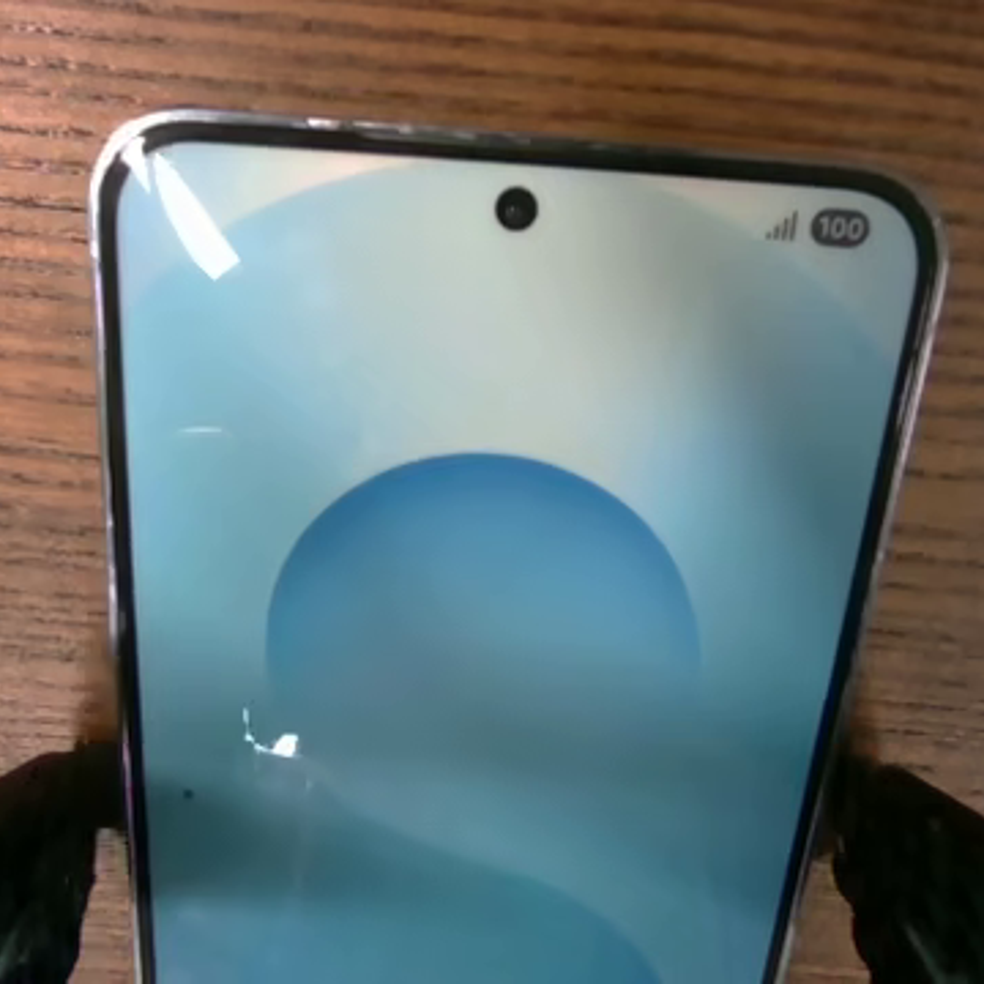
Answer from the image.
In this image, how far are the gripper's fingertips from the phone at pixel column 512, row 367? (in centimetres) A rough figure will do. 5 cm.
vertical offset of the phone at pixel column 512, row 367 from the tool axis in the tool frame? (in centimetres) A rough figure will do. 5 cm up.
